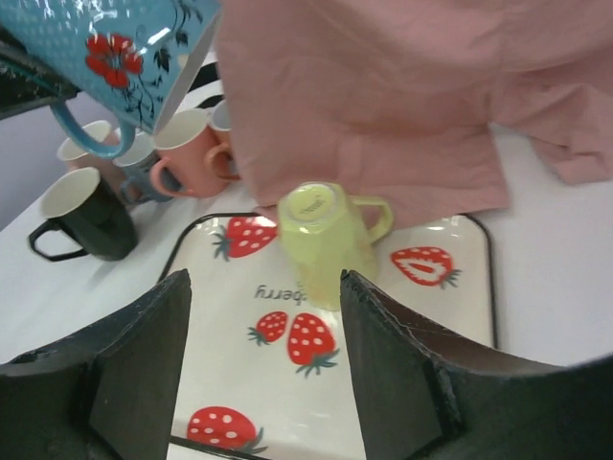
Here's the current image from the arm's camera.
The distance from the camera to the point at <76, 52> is 19cm.
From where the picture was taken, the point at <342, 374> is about 37cm away.
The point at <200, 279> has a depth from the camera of 48cm.
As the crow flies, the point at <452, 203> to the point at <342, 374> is 20cm.
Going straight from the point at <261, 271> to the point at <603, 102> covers 38cm.
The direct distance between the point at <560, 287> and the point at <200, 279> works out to 36cm.
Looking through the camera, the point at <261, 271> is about 46cm away.
